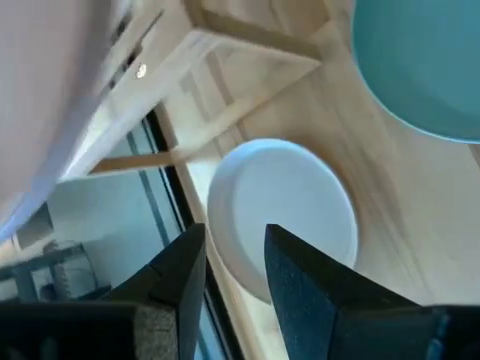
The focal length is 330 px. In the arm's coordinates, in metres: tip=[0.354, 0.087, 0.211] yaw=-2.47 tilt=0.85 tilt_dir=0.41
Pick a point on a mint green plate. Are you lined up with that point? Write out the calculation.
Mint green plate: at (441, 49)
Going straight down, the gripper lands at: (427, 177)
Error right in the image ≈ 0.003 m
Error up in the image ≈ 0.095 m
Image right, in the arm's axes = (cos(yaw), sin(yaw)) = (cos(-2.47), sin(-2.47)) = (-0.783, -0.622)
Image up, in the arm's axes = (-sin(yaw), cos(yaw)) = (0.622, -0.783)
Move = error right × image right + error up × image up = 0.003 × (-0.783, -0.622) + 0.095 × (0.622, -0.783) = (0.057, -0.076) m
Goal = tip + move = (0.354, 0.087) + (0.057, -0.076) = (0.411, 0.011) m
Distance to move = √(0.057² + (-0.076)²) = 0.095 m
Lined up (within 0.02 m)? 0.095 ≥ 0.02, so no
